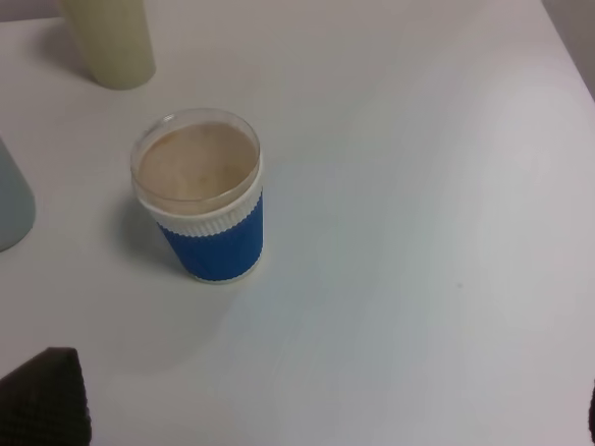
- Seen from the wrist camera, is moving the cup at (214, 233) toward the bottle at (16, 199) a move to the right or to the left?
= left
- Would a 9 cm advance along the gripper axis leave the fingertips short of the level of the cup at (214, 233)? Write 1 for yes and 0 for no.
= 1
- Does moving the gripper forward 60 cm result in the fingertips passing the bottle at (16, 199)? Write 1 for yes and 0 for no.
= 1
